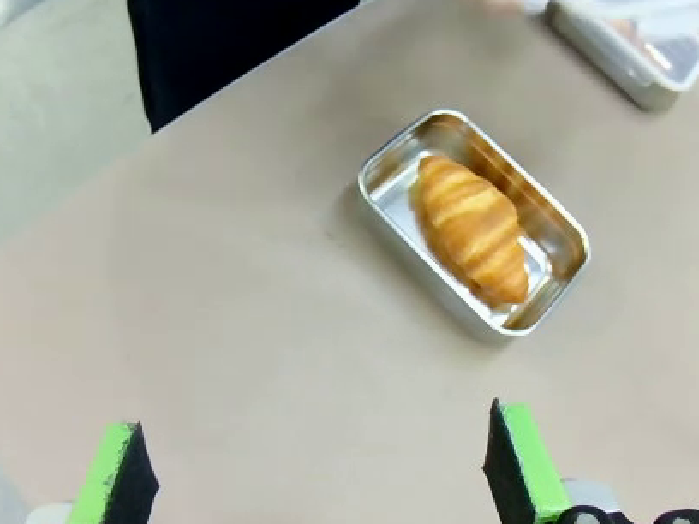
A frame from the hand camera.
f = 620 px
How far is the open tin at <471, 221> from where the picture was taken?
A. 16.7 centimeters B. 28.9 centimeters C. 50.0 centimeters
C
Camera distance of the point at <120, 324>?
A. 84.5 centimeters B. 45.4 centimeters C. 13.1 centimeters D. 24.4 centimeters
B
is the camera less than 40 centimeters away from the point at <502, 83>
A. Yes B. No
B
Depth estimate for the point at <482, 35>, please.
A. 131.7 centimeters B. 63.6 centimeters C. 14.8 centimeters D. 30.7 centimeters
B
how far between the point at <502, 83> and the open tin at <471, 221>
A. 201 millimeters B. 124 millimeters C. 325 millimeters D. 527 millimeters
A
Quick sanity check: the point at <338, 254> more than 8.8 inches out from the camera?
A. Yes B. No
A
